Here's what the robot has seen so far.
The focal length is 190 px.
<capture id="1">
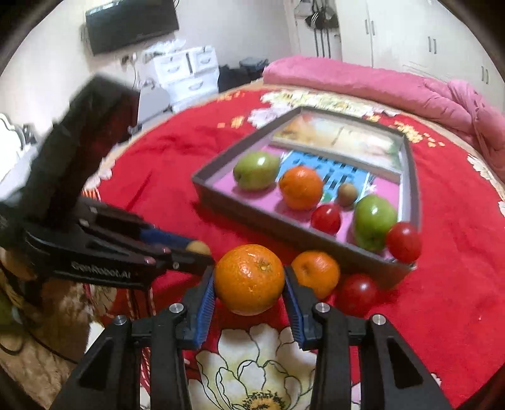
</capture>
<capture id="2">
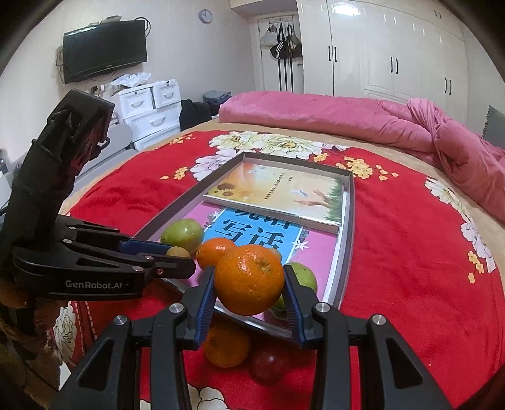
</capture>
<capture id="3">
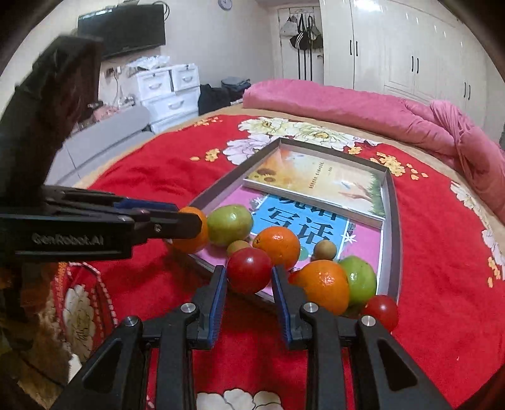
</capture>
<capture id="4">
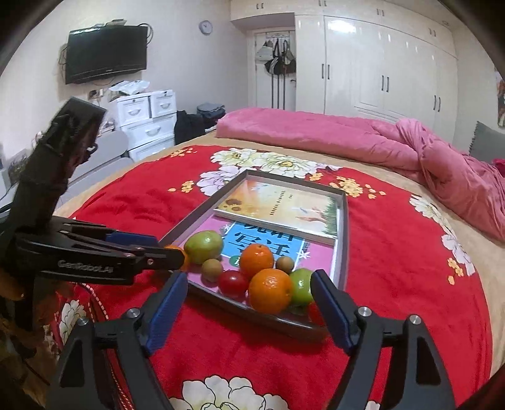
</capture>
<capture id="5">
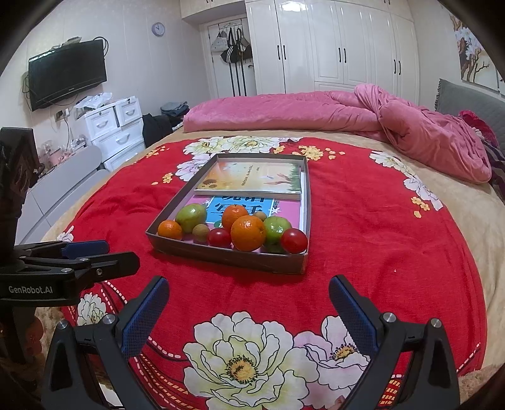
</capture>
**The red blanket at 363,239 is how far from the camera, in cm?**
Roughly 24.7 cm.

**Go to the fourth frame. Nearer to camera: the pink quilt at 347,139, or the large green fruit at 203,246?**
The large green fruit.

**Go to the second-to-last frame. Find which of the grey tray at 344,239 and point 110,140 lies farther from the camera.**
Point 110,140 is further away.

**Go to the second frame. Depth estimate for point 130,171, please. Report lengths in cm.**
I'd say 40.8 cm.

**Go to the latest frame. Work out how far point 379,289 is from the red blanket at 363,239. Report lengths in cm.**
8.5 cm or so.

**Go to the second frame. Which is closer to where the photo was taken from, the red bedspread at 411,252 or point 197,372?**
Point 197,372 is in front.

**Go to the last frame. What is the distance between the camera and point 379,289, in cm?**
Maybe 18.1 cm.

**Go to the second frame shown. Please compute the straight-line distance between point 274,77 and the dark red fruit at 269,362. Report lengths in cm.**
My estimate is 359.2 cm.

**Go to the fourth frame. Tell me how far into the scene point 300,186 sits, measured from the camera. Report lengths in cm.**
Maybe 39.9 cm.

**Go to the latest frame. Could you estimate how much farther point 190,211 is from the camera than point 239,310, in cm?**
7.6 cm behind.

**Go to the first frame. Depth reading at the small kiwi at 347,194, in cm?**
17.4 cm, roughly.

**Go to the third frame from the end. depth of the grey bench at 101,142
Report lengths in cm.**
Roughly 83.2 cm from the viewpoint.

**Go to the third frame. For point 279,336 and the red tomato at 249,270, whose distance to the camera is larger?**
Point 279,336 is further.

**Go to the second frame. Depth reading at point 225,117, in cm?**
That's 77.9 cm.

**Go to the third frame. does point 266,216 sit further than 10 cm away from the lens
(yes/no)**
yes

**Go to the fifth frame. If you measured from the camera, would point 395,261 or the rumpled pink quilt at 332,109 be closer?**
Point 395,261.

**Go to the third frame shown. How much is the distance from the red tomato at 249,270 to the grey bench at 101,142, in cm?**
125.5 cm or so.

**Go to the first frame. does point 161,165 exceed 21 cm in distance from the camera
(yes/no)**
yes

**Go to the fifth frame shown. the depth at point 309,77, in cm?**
Estimated at 195.0 cm.

